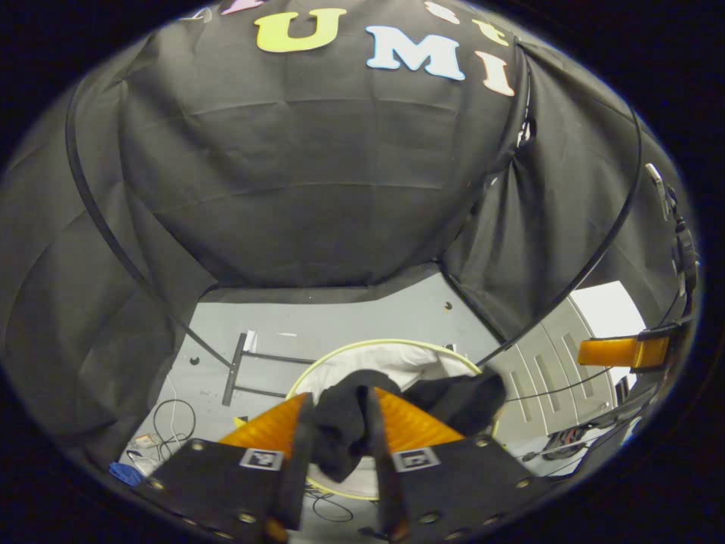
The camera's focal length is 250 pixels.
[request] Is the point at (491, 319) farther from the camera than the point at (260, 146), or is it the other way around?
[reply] the point at (491, 319)
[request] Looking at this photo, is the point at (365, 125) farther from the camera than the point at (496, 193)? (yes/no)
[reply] no
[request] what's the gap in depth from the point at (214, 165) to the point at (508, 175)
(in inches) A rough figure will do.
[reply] 11in
